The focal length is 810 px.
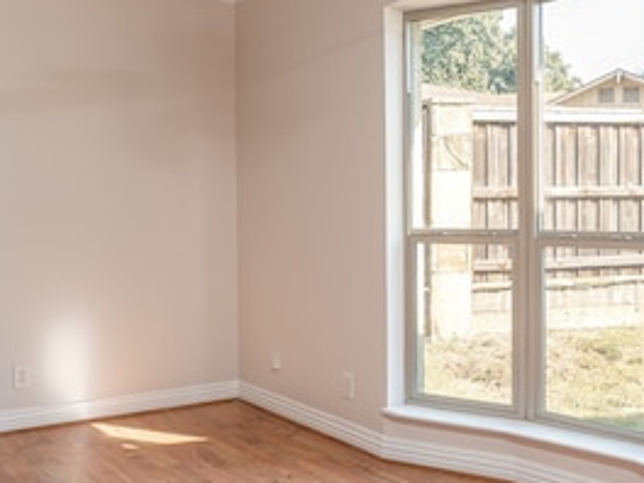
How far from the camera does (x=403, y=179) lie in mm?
4065

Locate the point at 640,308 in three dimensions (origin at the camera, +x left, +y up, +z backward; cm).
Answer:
(-134, -28, -336)

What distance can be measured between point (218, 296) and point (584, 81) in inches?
109

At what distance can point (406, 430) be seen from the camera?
157 inches

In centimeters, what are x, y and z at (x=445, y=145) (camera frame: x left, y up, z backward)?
(-62, 48, -402)

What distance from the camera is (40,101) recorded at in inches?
185

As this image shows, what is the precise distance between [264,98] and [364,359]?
5.77ft

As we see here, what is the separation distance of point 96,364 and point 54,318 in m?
0.38

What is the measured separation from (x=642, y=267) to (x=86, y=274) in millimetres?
3123

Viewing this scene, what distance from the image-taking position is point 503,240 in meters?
3.82

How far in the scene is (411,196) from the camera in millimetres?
4092

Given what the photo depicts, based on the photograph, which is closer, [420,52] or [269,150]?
[420,52]

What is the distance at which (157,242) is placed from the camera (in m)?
5.06

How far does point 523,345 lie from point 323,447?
1.22 metres

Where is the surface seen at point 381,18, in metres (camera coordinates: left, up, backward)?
(-0.30, 1.10, -3.97)

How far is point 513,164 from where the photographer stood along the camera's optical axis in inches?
149

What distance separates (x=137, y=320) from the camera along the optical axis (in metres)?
5.02

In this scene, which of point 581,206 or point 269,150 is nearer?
point 581,206

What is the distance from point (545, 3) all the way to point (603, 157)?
783 millimetres

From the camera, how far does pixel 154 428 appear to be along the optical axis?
15.5 ft

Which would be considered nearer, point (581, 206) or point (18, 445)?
point (581, 206)
